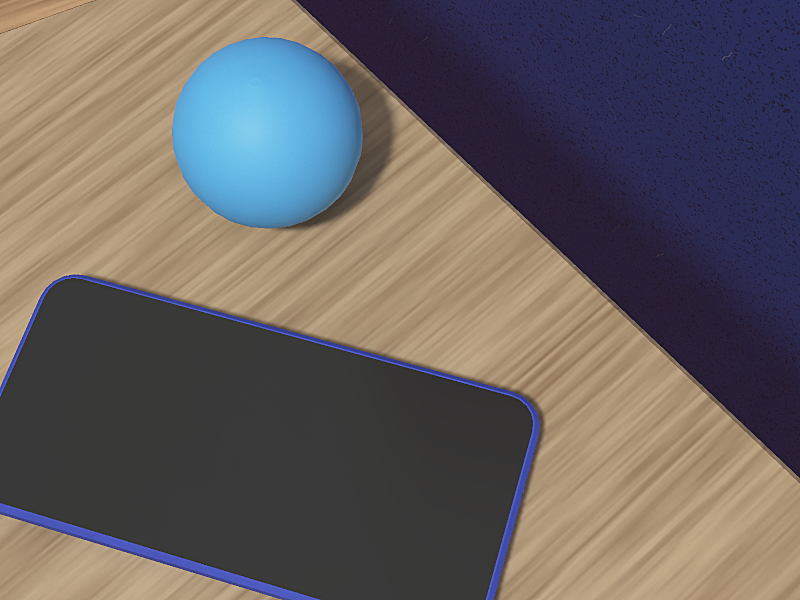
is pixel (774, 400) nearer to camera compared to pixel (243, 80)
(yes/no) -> no
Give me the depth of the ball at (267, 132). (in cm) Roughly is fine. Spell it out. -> thirty-seven centimetres
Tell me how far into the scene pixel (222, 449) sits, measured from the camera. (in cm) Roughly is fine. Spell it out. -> thirty-eight centimetres
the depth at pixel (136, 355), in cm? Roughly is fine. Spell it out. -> forty centimetres
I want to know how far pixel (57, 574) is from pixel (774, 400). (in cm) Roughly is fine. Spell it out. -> seventy centimetres
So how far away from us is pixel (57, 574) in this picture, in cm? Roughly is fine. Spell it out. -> thirty-eight centimetres
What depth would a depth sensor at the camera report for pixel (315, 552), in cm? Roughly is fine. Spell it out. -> thirty-seven centimetres
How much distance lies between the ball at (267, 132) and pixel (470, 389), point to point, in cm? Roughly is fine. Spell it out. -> nine centimetres
